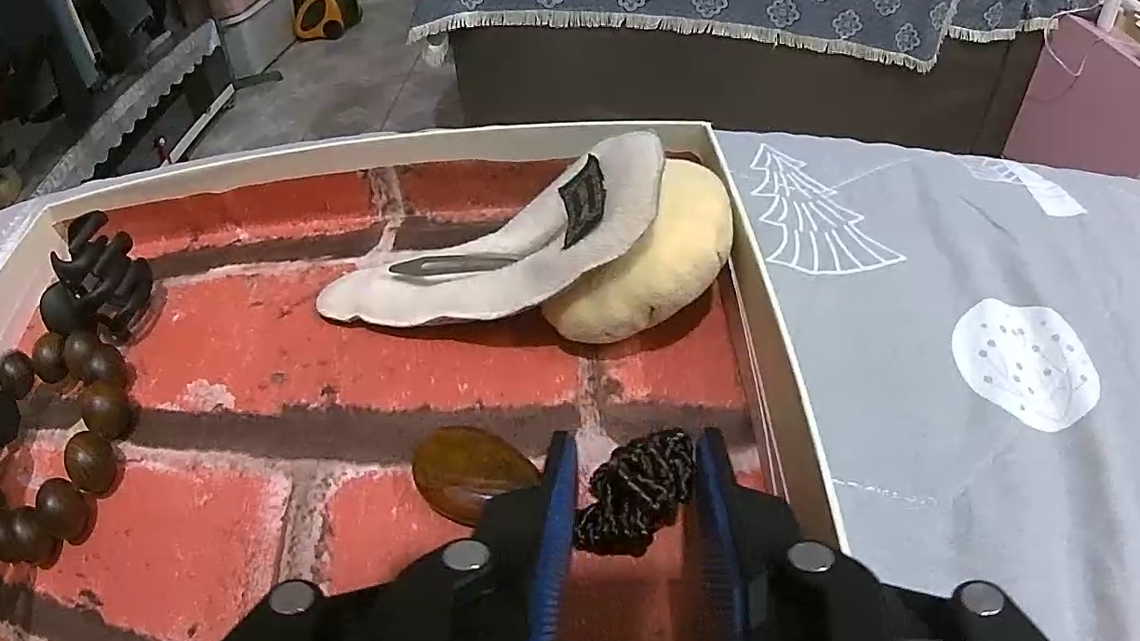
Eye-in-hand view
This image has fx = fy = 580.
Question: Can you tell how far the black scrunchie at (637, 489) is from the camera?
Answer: It's about 11.9 centimeters away.

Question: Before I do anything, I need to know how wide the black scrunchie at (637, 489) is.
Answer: Roughly 2.0 centimeters.

